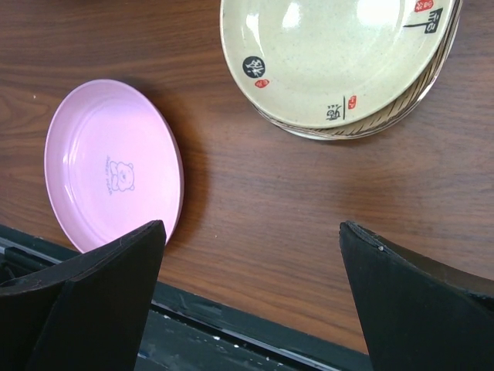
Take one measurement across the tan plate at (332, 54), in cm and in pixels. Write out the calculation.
Real size ~ 14.2 cm
Opposite edges: (229, 70), (440, 70)
Size in pixels = 440 - 229 = 211 px
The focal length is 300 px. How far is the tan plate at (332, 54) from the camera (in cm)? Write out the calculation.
Distance from the camera = focal length * real size / size in pixels = 300 * 14.2 / 211 = 20.2 cm
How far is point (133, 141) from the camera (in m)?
0.33
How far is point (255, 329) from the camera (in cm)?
30.2
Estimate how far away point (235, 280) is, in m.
0.30
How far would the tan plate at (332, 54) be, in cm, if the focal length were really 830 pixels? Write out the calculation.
Distance from the camera = focal length * real size / size in pixels = 830 * 14.2 / 211 = 55.9 cm
